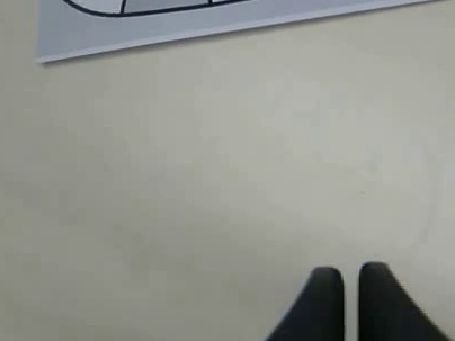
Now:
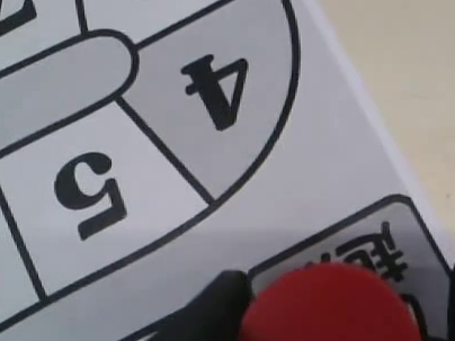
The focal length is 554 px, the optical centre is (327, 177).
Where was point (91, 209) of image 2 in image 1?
out of view
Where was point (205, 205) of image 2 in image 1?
out of view
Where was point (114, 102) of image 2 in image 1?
out of view
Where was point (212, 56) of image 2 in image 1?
out of view
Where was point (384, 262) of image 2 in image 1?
out of view
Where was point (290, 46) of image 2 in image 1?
out of view
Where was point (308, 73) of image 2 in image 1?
out of view
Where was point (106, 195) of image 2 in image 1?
out of view
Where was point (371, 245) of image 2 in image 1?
out of view
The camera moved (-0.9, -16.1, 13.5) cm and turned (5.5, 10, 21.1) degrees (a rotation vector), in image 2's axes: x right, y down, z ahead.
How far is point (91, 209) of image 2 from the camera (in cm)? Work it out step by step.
In image 1: out of view, so can't triangulate
Depth ≈ 16.1 cm
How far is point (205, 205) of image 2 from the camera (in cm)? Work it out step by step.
In image 1: out of view, so can't triangulate
Depth ≈ 15.9 cm
